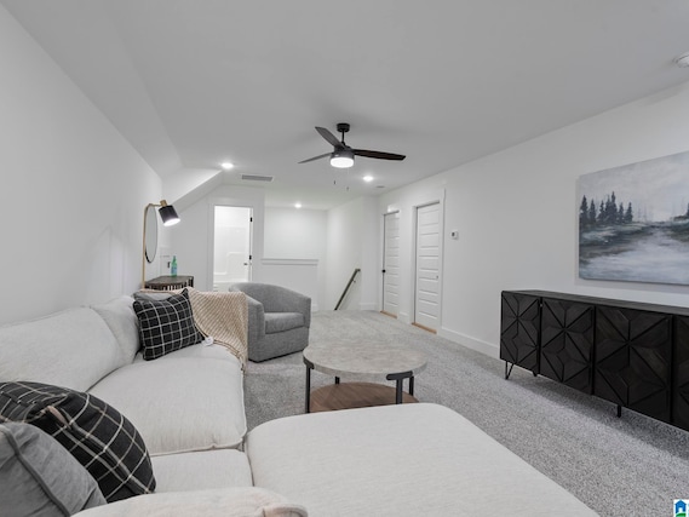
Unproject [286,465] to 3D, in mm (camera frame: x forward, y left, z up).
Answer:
(1067, 179, -632)

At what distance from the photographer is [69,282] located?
2205 mm

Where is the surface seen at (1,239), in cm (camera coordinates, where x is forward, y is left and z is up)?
(153, 155, 9)

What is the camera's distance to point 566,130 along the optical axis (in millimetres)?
3409

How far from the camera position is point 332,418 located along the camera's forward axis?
1.39m

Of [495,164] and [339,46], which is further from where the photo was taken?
[495,164]

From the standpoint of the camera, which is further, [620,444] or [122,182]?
[122,182]

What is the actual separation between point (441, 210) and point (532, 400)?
9.75ft

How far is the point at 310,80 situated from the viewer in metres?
2.56

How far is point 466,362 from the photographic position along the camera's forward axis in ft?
12.7

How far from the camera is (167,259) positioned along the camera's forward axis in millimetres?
5508

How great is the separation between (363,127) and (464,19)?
1640 mm

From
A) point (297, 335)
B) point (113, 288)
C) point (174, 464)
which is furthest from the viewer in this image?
point (297, 335)

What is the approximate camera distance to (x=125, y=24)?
1.92 meters

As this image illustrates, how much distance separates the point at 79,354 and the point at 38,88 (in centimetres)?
141

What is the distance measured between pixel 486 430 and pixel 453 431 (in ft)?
4.31

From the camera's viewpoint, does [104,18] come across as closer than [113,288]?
Yes

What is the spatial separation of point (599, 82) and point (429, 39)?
1.42m

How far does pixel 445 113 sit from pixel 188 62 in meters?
2.09

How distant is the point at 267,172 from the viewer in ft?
17.5

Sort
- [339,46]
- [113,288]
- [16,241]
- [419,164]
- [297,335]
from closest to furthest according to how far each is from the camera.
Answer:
[16,241] < [339,46] < [113,288] < [297,335] < [419,164]

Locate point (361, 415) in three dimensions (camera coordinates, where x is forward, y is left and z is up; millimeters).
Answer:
(1417, -67, -633)

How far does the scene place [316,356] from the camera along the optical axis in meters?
2.31
